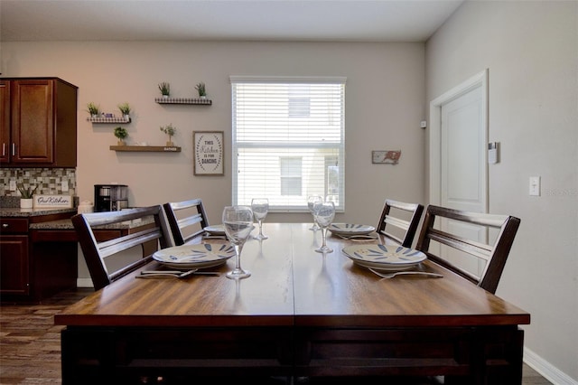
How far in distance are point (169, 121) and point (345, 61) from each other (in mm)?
2081

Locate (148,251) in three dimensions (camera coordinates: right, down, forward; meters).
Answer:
(-1.43, 0.60, 3.08)

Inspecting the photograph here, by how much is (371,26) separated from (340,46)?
1.34 ft

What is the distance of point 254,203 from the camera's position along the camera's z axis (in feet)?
5.52

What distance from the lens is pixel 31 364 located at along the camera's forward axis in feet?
6.29

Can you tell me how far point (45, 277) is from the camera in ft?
9.72

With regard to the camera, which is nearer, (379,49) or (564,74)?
(564,74)

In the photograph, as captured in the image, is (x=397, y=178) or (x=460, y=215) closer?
(x=460, y=215)

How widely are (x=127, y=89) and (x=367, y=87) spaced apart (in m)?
2.67

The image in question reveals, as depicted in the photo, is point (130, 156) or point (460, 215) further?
point (130, 156)

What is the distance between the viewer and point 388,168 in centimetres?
341

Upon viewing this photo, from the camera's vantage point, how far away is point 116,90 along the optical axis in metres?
3.36

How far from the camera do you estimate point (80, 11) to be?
2.81 meters

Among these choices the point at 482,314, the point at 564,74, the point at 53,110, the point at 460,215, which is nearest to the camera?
the point at 482,314

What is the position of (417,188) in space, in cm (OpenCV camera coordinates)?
(146, -5, 342)

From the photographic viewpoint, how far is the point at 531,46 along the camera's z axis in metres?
1.90

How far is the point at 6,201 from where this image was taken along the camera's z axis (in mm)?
3312

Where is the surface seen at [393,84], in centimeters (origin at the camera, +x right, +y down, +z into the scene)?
(117, -121, 340)

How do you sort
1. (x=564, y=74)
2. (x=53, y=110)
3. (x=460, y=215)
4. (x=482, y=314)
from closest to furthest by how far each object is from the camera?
(x=482, y=314) → (x=460, y=215) → (x=564, y=74) → (x=53, y=110)

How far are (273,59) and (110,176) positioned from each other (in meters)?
2.24

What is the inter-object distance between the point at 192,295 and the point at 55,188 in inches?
138

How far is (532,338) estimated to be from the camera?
6.23 feet

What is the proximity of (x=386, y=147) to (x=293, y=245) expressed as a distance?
2.38 m
